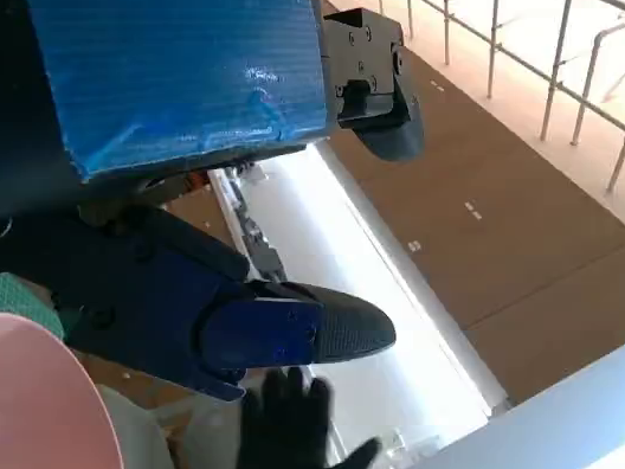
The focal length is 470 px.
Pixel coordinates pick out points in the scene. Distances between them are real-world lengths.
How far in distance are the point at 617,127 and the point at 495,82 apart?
2.771 ft

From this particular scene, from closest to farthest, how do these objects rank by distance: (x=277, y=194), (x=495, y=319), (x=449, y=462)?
(x=449, y=462), (x=495, y=319), (x=277, y=194)

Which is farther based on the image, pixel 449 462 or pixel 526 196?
pixel 526 196

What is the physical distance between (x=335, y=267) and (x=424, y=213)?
0.526 metres

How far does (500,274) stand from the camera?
2.004 m

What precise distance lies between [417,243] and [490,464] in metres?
1.218

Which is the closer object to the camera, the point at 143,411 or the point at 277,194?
the point at 143,411

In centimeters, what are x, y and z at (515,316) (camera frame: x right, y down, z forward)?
(83.1, 33.6, 186.8)

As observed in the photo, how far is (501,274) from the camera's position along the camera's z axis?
2.002 m

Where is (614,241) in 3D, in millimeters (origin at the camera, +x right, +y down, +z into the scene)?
(1320, 29, 1956)

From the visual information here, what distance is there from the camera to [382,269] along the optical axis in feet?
7.613

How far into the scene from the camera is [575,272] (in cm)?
191.1

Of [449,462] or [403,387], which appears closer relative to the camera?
[449,462]

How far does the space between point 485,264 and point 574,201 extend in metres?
0.549

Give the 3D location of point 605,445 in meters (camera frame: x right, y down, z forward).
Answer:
(0.713, 0.514, 1.104)

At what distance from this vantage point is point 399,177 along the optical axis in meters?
2.496

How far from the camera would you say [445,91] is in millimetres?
2872

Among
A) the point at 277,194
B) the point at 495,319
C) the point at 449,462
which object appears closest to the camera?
the point at 449,462

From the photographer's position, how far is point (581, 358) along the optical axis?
1708 mm

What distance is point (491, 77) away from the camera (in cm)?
312.6

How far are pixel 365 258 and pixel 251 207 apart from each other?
79.6 cm

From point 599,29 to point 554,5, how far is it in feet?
1.107

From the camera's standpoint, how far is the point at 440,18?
11.522ft
